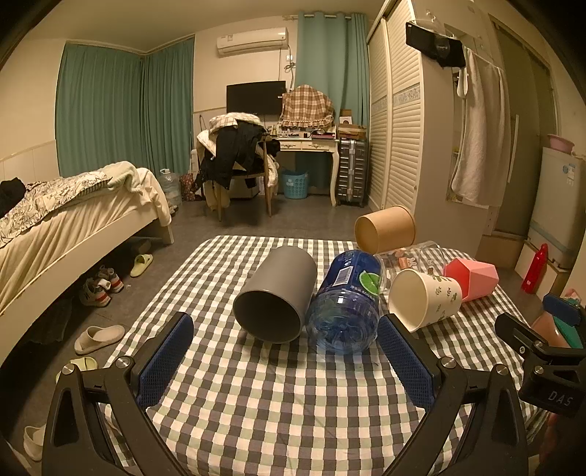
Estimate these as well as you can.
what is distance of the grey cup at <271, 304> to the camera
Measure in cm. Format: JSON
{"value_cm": 25.8}

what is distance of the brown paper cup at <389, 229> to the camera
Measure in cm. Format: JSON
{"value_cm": 34.4}

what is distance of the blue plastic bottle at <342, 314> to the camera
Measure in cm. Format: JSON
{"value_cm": 18.3}

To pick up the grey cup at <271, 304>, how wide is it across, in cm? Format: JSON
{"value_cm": 6.3}

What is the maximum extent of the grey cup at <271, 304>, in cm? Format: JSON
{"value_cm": 11.3}

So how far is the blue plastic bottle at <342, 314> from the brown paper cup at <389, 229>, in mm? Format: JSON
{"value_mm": 222}

